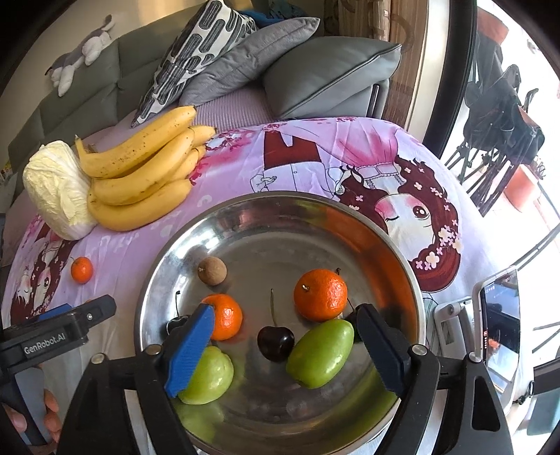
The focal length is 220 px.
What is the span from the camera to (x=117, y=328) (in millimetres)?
168

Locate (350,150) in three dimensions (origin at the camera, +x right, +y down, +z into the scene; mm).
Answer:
(100, -146, 292)

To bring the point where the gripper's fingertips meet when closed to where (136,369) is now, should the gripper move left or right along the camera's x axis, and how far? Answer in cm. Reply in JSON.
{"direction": "left", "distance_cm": 5.2}

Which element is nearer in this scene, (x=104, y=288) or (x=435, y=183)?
(x=104, y=288)

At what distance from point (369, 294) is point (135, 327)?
0.673 feet

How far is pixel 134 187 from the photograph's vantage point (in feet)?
0.690

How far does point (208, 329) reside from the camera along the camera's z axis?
9.8cm

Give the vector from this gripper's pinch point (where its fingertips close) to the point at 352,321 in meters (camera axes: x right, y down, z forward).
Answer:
(0.053, 0.021, 0.025)

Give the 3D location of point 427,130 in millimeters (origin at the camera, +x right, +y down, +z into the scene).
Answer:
(548, -448, 598)

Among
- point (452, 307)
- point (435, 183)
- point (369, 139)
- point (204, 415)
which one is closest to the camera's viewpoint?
point (204, 415)

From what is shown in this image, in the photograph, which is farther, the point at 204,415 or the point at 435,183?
the point at 435,183

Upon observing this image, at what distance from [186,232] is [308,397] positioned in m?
0.179

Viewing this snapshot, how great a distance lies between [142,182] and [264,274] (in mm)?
188

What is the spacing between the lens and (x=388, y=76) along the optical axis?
1.019ft

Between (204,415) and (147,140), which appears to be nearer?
(204,415)

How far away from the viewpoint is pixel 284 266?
20.1cm

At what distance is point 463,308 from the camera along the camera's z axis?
142 mm

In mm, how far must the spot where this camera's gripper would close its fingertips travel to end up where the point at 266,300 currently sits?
58

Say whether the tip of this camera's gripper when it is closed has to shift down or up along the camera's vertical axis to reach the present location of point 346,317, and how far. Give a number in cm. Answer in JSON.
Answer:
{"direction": "down", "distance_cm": 2.1}

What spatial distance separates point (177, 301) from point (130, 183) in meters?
0.161

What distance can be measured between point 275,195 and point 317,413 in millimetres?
196

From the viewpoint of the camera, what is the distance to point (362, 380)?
5.44 inches

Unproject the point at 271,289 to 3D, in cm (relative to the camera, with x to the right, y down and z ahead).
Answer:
(-1.1, 3.8, 18.9)

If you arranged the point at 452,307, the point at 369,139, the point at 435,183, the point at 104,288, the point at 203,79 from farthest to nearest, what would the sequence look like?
the point at 203,79, the point at 369,139, the point at 435,183, the point at 104,288, the point at 452,307

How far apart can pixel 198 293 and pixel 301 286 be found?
0.100 m

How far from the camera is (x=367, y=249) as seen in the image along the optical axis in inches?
7.27

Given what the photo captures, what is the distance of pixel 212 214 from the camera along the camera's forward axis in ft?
0.648
